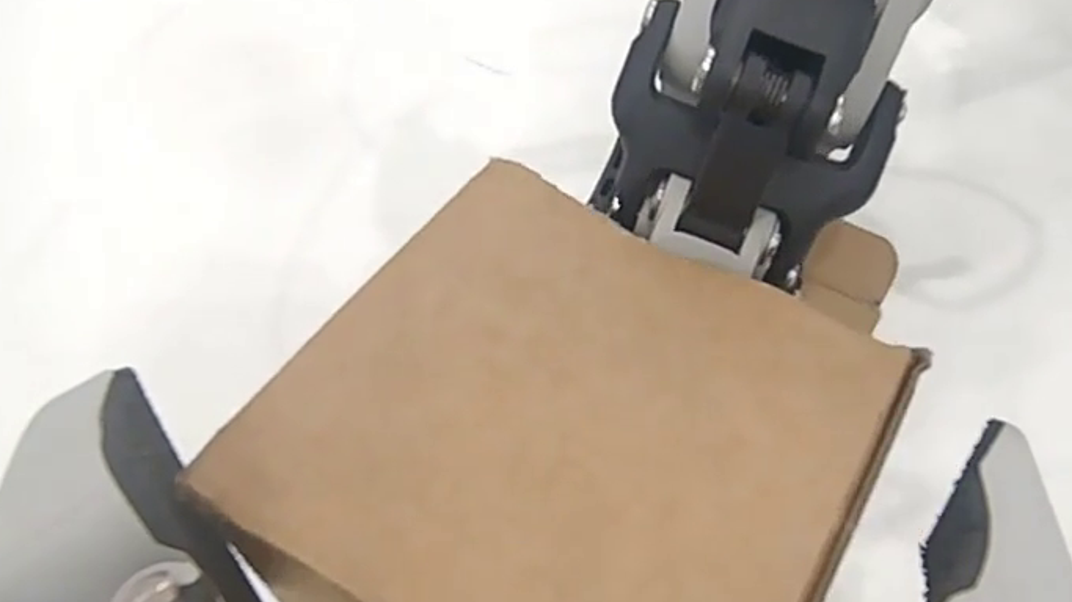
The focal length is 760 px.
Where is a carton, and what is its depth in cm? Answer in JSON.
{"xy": [550, 489], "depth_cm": 10.2}
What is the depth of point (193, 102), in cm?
26.4
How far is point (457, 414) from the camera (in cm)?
10.9
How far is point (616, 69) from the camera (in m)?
0.286
